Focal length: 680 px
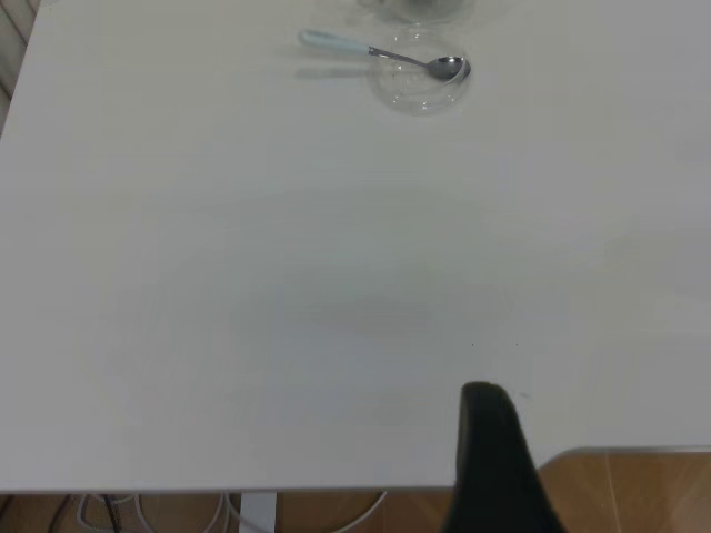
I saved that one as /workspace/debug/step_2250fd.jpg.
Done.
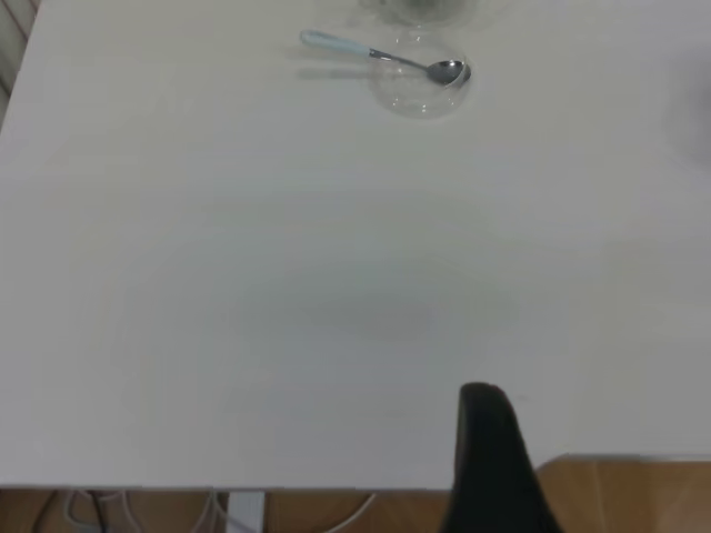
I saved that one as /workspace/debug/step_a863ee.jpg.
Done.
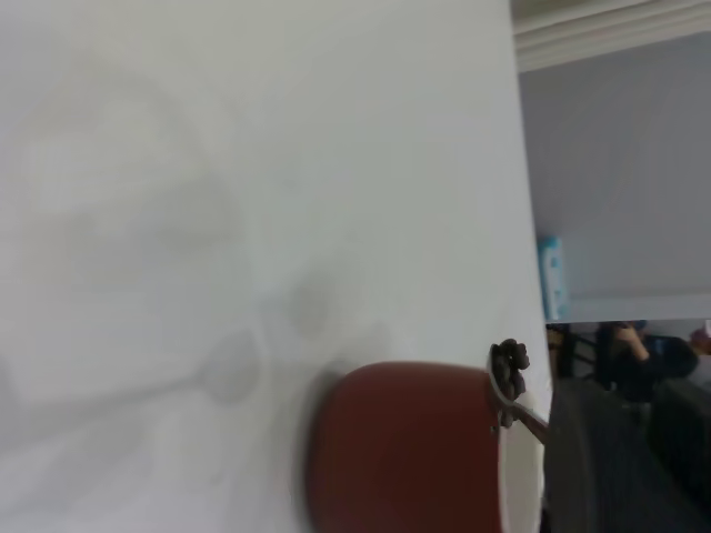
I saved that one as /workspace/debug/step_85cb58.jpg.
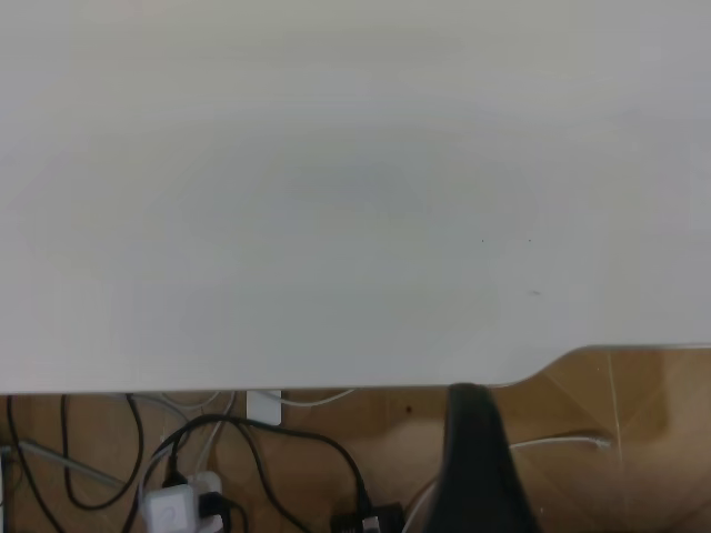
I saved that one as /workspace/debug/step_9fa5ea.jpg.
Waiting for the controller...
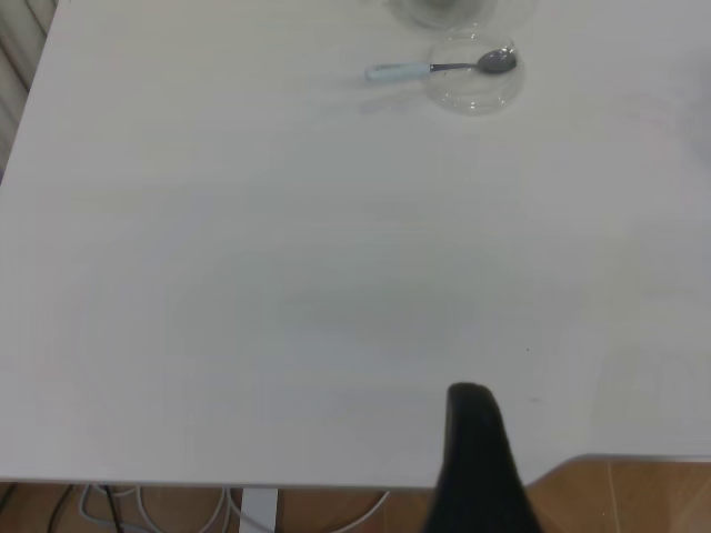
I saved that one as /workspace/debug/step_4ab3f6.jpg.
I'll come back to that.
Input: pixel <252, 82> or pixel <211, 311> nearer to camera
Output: Looks like pixel <211, 311>.
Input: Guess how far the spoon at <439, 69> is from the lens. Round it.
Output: 24 inches or so.
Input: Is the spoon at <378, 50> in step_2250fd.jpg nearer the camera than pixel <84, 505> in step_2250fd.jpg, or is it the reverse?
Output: Closer: the spoon at <378, 50> in step_2250fd.jpg
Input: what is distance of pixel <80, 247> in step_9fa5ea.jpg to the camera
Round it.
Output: Estimated at 18 inches.
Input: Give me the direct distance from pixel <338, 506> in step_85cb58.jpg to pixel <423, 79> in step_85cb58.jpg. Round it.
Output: It's about 13 inches.
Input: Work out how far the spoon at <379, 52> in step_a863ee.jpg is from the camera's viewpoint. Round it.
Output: It's roughly 24 inches from the lens.
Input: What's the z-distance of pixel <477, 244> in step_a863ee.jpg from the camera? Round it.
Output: Somewhere near 21 inches.
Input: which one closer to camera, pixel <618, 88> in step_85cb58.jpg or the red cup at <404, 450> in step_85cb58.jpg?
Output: the red cup at <404, 450> in step_85cb58.jpg
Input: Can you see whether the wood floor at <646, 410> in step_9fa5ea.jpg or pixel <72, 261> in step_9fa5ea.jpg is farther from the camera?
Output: the wood floor at <646, 410> in step_9fa5ea.jpg
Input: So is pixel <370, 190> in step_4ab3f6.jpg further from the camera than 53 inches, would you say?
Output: No.
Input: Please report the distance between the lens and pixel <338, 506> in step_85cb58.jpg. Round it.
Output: About 11 inches.
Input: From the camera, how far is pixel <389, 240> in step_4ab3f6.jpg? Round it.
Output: 21 inches, roughly.
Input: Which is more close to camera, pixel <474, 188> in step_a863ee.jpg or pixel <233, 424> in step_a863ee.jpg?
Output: Looks like pixel <233, 424> in step_a863ee.jpg.
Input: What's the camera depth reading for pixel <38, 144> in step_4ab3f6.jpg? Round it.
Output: Estimated at 22 inches.
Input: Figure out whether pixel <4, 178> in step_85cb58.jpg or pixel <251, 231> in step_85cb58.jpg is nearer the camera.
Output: Pixel <4, 178> in step_85cb58.jpg.
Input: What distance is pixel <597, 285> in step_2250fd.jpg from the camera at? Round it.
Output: I'd estimate 20 inches.
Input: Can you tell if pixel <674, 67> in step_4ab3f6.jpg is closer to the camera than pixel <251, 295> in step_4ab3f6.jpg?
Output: No.
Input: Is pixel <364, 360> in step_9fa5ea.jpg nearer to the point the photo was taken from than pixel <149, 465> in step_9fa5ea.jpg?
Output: Yes.
